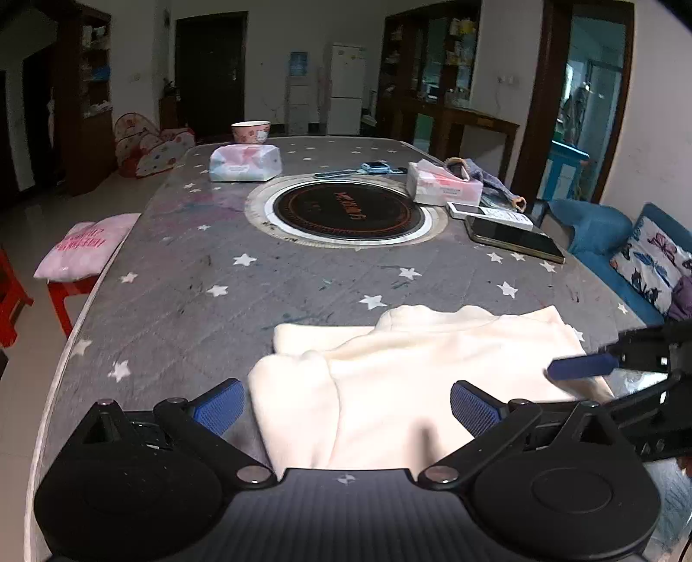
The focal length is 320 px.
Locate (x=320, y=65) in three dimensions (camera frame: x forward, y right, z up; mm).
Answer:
(3633, -382, 3393)

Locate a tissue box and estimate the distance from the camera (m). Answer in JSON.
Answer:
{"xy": [441, 188], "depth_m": 0.484}

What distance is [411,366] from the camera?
8.58 inches

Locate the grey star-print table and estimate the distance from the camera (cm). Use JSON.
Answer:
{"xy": [216, 277], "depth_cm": 31.0}

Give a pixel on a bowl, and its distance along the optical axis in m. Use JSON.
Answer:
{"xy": [251, 131], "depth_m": 0.767}

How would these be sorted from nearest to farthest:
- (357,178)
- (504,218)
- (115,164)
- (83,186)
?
1. (504,218)
2. (357,178)
3. (83,186)
4. (115,164)

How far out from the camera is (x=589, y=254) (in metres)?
1.13

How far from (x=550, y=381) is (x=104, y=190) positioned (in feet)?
11.74

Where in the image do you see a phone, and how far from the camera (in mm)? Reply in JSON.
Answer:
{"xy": [515, 238], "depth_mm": 425}

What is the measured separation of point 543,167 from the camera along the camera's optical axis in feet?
7.15

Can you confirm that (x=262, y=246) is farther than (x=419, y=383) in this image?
Yes

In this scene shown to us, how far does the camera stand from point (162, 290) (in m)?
0.29

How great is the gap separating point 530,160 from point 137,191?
3326 mm

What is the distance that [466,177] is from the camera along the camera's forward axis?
48.1cm

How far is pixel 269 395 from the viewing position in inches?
7.00

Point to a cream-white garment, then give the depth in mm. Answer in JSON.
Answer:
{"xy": [424, 368], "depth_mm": 216}

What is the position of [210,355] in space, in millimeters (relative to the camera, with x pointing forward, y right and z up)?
(231, -106, -40)

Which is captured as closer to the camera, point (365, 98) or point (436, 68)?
point (436, 68)

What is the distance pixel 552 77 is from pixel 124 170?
4161 mm

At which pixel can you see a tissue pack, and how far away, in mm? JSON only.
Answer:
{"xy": [245, 162], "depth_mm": 518}

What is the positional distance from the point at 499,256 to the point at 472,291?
11.1 centimetres

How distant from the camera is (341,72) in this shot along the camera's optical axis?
3486 millimetres

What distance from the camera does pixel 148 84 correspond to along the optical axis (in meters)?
2.54
